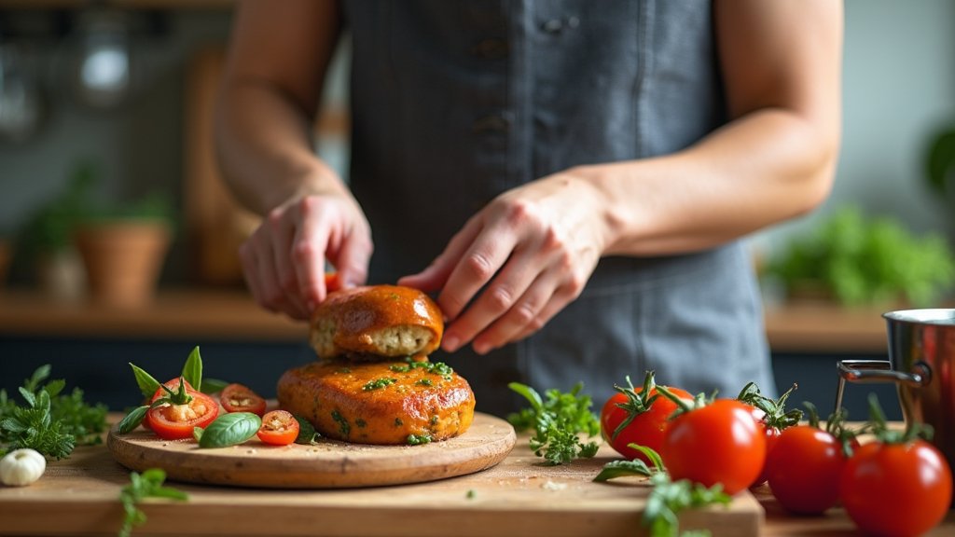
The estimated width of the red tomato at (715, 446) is 6 cm.
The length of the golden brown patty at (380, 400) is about 13 cm.
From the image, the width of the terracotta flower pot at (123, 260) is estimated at 14 cm.
